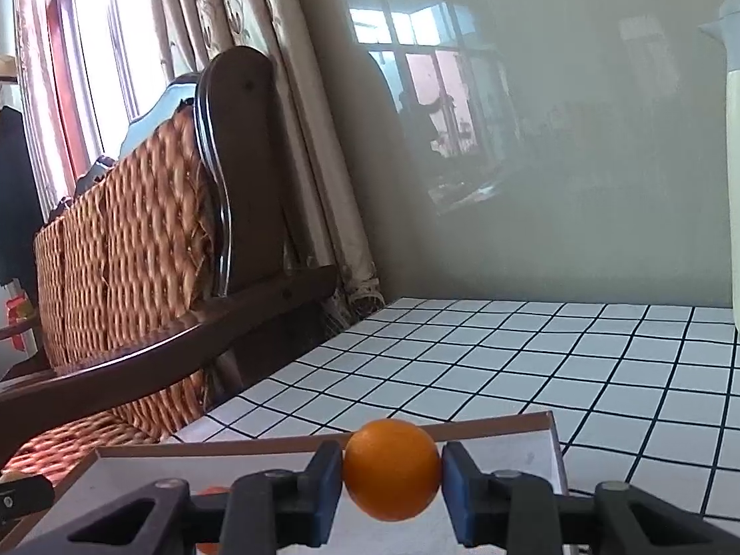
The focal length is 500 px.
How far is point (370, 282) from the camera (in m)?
0.709
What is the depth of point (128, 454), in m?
0.324
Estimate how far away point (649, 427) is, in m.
0.284
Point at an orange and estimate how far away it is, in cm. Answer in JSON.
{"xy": [391, 467], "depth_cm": 12.4}
